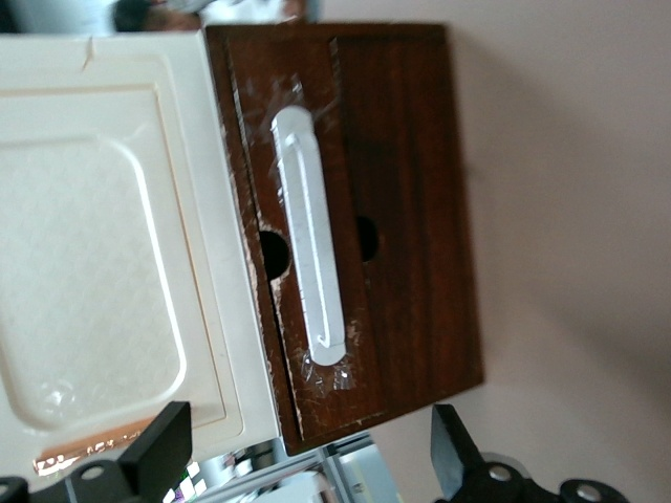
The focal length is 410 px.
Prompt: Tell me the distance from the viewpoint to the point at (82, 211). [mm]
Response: 286 millimeters

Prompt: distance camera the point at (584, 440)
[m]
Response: 0.317 meters

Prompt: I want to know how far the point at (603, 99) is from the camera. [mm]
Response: 244 millimeters

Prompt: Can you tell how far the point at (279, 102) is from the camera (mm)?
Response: 309 millimeters

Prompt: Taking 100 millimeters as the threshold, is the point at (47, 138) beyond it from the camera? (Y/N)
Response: Y

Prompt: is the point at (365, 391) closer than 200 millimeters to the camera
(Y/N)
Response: N

